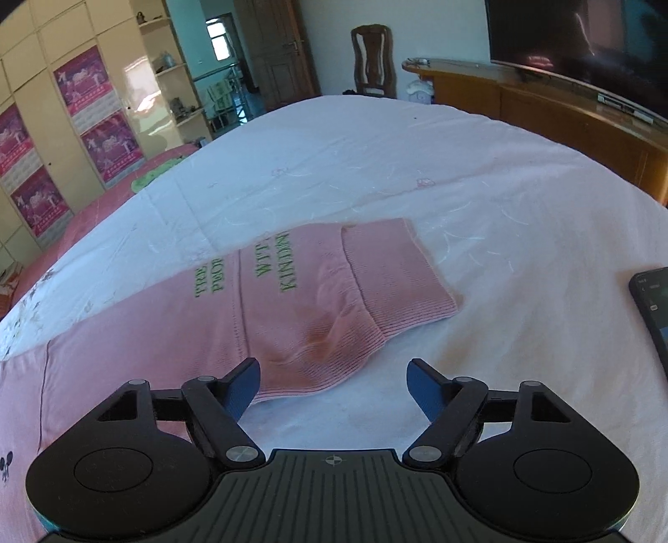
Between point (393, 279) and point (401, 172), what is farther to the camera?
point (401, 172)

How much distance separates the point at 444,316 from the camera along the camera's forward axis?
0.175 m

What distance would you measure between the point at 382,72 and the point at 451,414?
234.7cm

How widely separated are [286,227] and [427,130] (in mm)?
231

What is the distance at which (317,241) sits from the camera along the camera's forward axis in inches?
9.45

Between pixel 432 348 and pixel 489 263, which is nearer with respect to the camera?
pixel 432 348

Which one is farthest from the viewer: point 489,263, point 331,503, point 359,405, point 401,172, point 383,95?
point 383,95

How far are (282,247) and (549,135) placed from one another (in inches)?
51.02

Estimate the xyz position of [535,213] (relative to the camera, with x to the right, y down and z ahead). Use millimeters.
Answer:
(168, -64, 216)

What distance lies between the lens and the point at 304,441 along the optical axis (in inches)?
5.82

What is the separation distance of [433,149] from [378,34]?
2.026 metres

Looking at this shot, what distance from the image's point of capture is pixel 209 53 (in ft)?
9.676

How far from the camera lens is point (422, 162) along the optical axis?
0.969 ft

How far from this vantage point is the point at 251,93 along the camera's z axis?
3752 mm

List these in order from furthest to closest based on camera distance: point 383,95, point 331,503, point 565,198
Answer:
1. point 383,95
2. point 565,198
3. point 331,503

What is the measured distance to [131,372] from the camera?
0.655 feet

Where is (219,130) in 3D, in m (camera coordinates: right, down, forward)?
(-1.324, -1.834, 3.097)

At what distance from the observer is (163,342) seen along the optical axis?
0.697 ft

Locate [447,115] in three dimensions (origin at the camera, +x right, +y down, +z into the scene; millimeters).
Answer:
(160, -245, 370)

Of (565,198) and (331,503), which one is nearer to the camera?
(331,503)

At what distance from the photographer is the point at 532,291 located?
0.172 metres

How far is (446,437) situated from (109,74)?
2714mm

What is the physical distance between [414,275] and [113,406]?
7.14 inches
